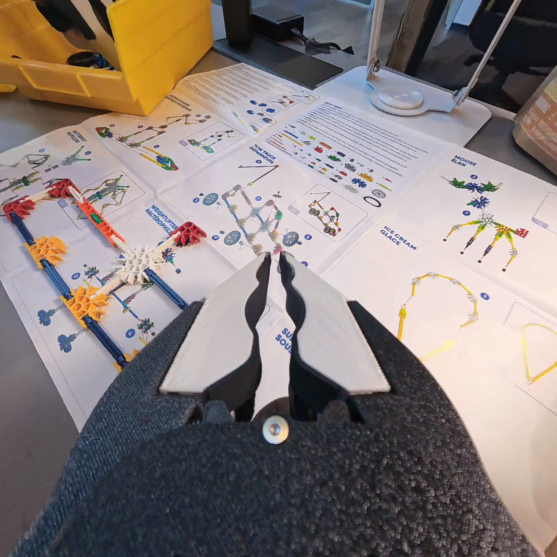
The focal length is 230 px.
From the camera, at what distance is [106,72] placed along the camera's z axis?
273 millimetres

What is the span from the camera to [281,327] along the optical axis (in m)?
0.178

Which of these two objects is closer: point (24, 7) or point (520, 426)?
point (520, 426)

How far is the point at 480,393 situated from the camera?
0.508 feet

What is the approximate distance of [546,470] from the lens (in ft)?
0.442

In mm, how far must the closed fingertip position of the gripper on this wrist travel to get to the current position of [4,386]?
202

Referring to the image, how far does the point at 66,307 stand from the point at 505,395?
0.322 metres

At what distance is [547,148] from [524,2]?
1.897 meters

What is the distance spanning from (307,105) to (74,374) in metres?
0.404

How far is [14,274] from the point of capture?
197 millimetres

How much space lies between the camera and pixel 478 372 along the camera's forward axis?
161 millimetres

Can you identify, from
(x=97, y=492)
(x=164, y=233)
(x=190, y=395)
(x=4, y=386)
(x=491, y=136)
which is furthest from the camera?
(x=491, y=136)

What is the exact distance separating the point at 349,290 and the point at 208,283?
0.387 feet

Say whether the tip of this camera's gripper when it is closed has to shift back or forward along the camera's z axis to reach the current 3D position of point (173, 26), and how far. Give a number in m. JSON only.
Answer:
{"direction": "forward", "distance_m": 0.170}

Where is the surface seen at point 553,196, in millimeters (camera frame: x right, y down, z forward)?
(275, -82, 234)

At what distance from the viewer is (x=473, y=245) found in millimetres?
214

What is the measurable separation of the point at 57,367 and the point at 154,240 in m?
0.119

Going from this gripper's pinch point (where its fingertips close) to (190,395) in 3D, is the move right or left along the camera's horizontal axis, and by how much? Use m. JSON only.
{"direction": "left", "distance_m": 0.024}

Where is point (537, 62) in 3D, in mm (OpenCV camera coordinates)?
(1297, -1080, 1171)

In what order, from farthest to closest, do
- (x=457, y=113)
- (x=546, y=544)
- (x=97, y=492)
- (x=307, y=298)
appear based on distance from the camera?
1. (x=457, y=113)
2. (x=546, y=544)
3. (x=307, y=298)
4. (x=97, y=492)

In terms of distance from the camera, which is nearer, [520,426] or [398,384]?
[398,384]

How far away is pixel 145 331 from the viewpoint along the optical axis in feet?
0.577

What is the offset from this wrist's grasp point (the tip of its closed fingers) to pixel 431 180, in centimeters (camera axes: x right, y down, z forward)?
(16.9, -9.4, 10.6)

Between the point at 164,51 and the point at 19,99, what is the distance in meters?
0.226

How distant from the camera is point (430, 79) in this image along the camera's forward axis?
73.96 inches

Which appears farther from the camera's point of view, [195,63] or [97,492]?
[195,63]

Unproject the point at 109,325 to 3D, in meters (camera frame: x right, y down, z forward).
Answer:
(-0.128, 0.036, 0.178)
